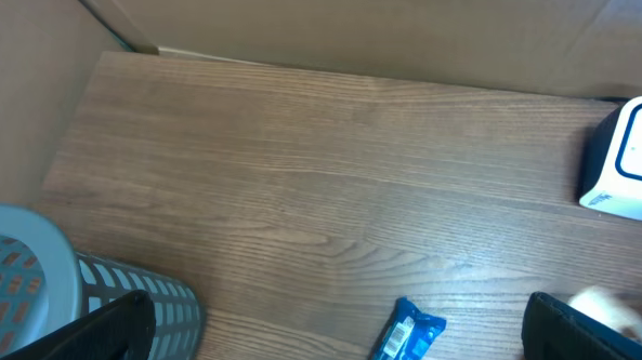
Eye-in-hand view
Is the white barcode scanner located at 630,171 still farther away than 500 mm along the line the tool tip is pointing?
no

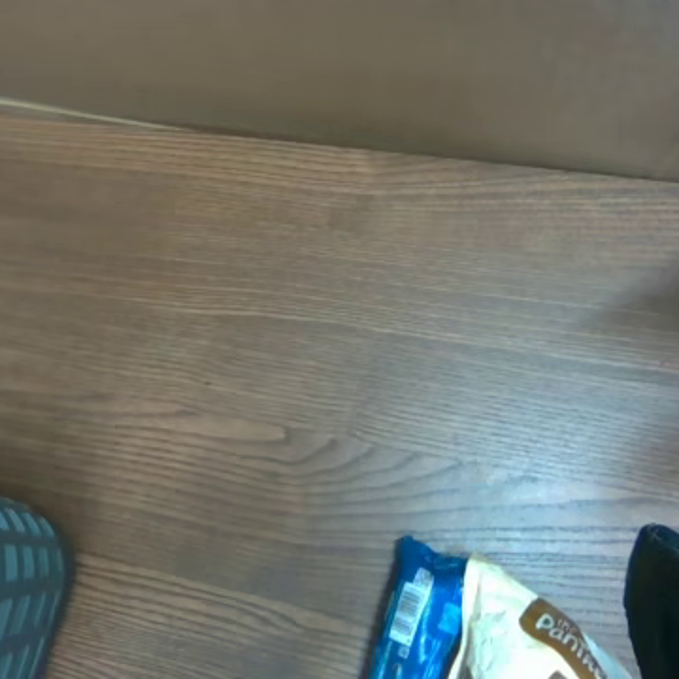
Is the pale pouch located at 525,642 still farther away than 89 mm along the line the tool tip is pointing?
yes

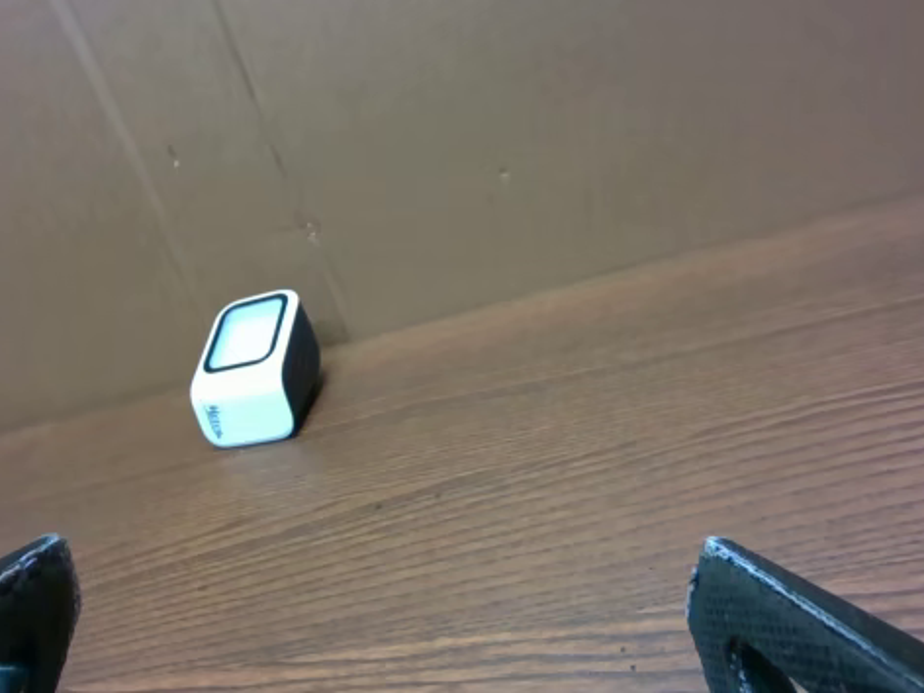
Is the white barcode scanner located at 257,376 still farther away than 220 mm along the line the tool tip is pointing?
yes

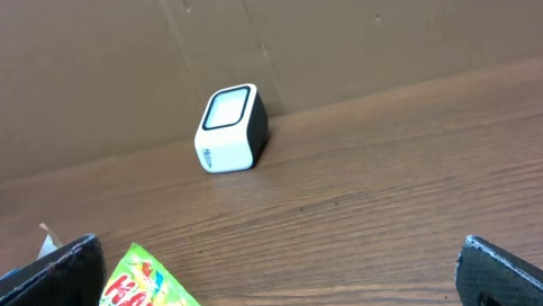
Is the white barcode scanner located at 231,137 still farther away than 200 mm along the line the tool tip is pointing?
yes

